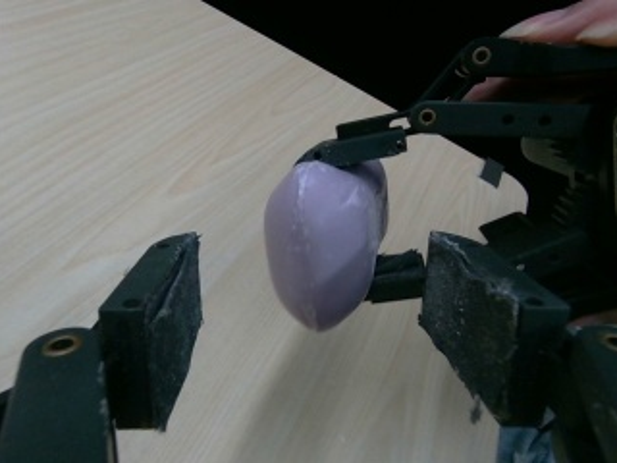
Input: Let me know the depth of point 74,33.
Output: 15.0 inches.
Input: Could you tell me how far apart point 502,62 and point 241,340 really are?
Output: 7.2 inches.
Input: Please report the distance between the lens and point 241,340.
Output: 9.3 inches.
Input: Is point 502,62 farther from the camera than point 386,286? Yes or no?
Output: No.
